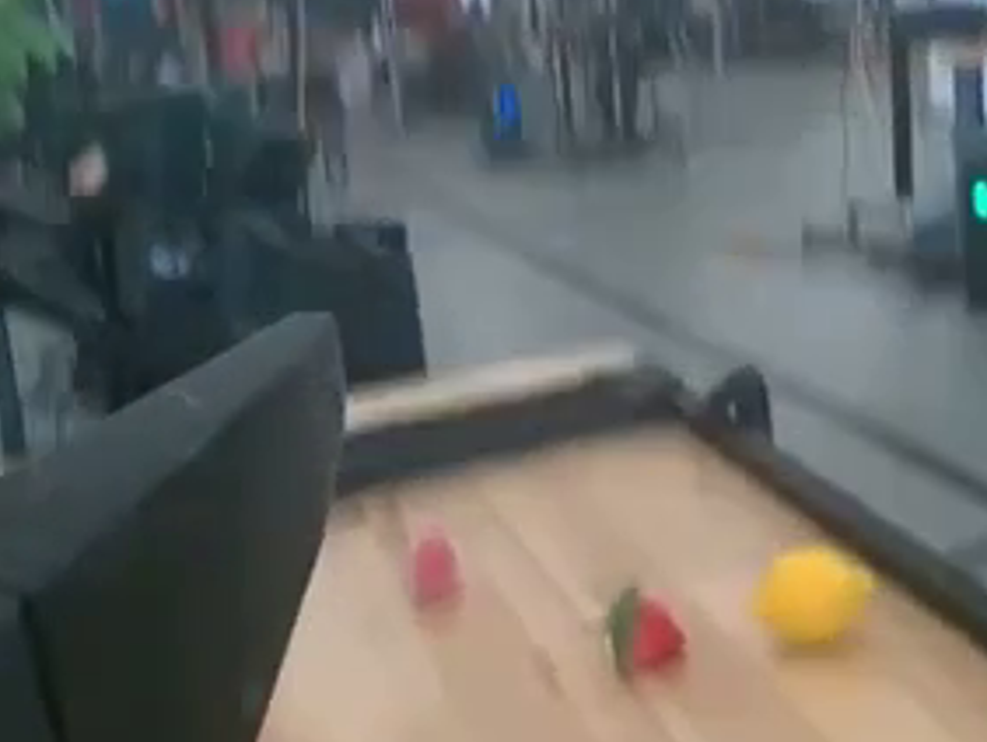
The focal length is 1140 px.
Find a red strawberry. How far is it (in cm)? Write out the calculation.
Pixel: (642, 628)
Endpoints: (629, 588), (657, 671)
Apparent size = √((657 - 629)² + (671 - 588)²) = 88 px
True size ≈ 4.1 cm
Depth = focal length × true size / apparent size = 1140 × 4.1 / 88 = 53.1 cm
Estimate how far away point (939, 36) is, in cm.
460.7
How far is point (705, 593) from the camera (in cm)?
61.3
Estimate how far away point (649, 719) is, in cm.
50.8
